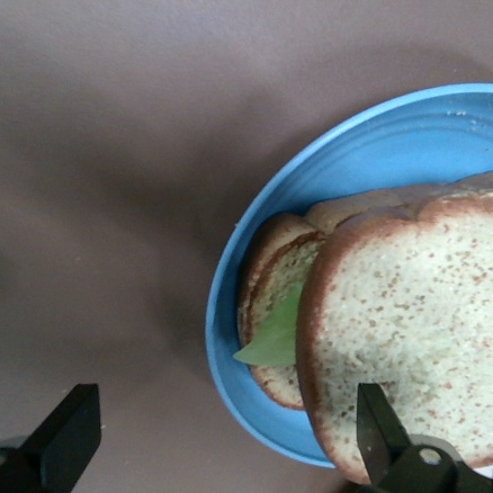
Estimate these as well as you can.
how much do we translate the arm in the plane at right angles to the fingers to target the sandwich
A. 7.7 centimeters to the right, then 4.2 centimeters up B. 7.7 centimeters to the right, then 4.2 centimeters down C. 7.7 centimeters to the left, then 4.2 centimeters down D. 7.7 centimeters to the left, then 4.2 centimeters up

A

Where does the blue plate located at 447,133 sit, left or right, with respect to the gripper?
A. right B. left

A

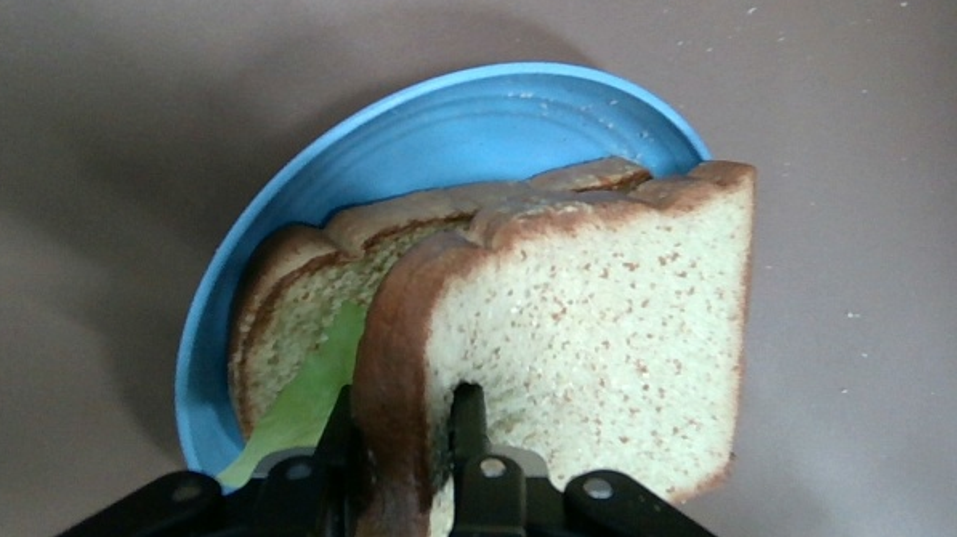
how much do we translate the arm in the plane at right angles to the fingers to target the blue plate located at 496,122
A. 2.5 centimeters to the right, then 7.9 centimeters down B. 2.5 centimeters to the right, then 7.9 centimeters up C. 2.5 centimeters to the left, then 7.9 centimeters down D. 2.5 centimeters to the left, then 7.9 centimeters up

B

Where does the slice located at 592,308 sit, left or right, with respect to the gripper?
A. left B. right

B

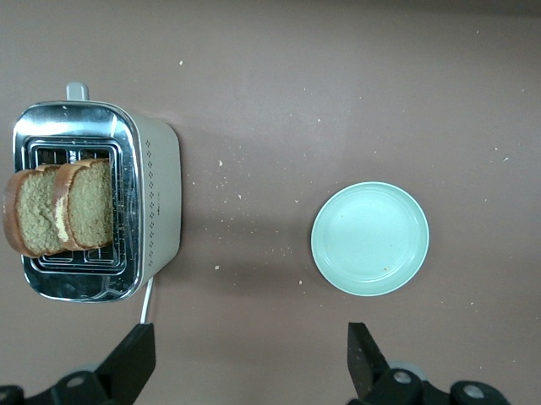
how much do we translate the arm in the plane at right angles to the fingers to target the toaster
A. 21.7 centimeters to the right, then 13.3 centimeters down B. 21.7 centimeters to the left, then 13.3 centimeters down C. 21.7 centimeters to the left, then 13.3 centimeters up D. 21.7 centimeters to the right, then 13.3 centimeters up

C

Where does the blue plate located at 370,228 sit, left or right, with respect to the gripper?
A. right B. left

A

